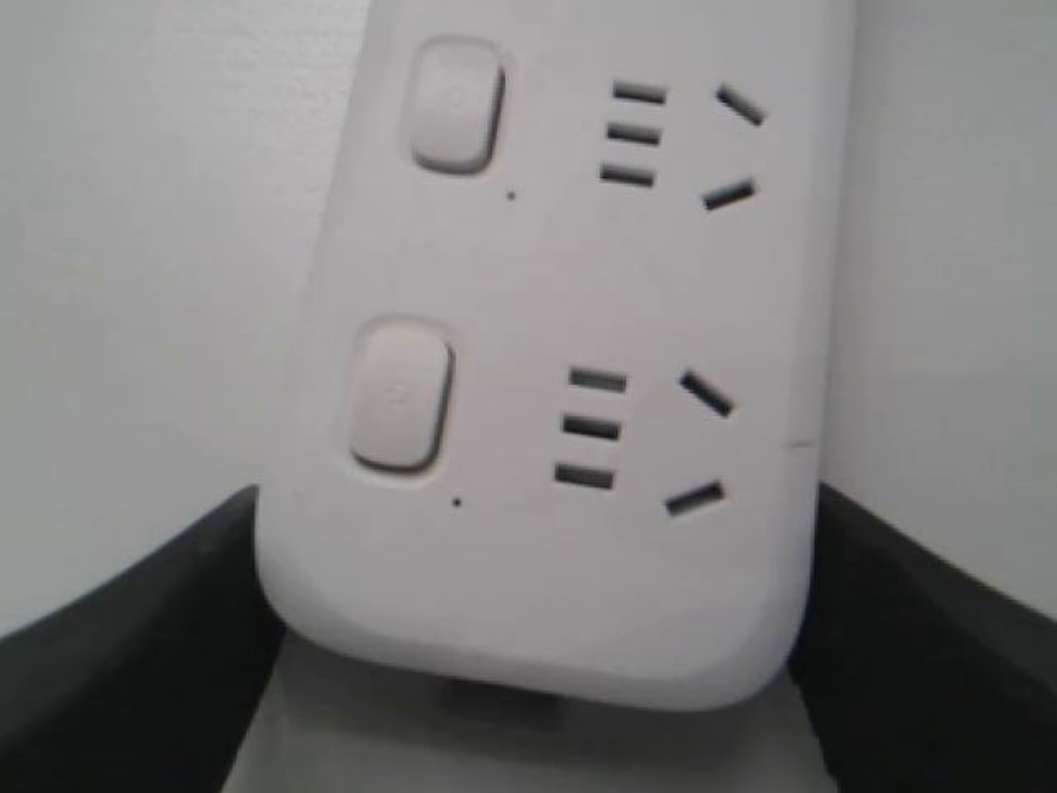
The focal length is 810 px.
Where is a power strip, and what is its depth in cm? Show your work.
Location: (540, 479)
Edges: (305, 318), (825, 360)
Size in the image = sqrt((825 - 305)**2 + (360 - 318)**2) = 522 px
True size ~ 6.5 cm
Distance = focal length * true size / size in the image = 810 * 6.5 / 522 = 10.1 cm
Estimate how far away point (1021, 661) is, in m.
0.073
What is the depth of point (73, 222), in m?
0.137
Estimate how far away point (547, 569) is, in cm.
9.2
